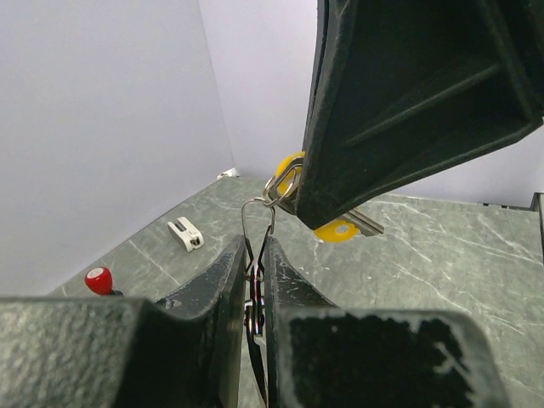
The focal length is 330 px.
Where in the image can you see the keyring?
(272,192)

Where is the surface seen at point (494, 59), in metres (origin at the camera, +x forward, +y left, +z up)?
(0.083, -0.056, 0.037)

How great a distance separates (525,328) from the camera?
378 millimetres

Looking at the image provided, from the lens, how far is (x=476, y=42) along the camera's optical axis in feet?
0.28

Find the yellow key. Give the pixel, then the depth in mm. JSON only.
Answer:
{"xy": [337, 229], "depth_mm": 138}

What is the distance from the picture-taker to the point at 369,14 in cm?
8.5

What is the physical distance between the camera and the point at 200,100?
32.84 inches

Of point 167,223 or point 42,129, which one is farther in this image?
point 167,223

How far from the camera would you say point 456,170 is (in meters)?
0.66

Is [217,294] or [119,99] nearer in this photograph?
[217,294]

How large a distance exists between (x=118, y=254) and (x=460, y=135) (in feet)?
2.21

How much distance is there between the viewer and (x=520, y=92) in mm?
86

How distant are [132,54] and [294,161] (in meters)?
0.68

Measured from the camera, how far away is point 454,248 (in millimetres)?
515

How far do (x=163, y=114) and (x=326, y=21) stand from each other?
0.72m

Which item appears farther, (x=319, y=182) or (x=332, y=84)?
(x=319, y=182)

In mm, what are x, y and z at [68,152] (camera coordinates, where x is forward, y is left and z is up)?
(600, 369, 98)

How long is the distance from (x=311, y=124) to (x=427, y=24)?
0.139ft

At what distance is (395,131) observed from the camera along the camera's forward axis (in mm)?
105
